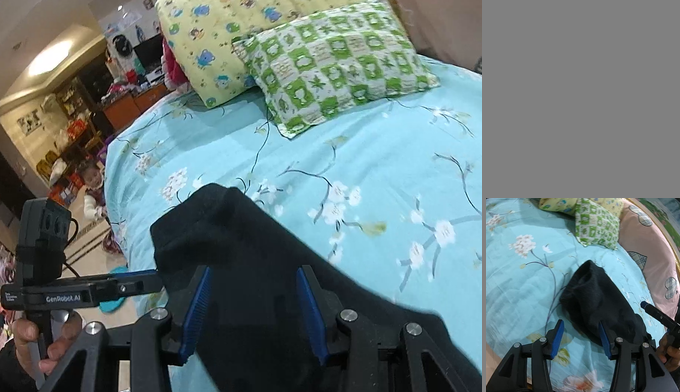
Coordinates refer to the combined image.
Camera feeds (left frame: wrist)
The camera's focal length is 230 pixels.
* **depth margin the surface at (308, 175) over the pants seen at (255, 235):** 7 cm
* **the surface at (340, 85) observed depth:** 32 cm
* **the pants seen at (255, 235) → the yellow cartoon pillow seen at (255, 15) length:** 42 cm
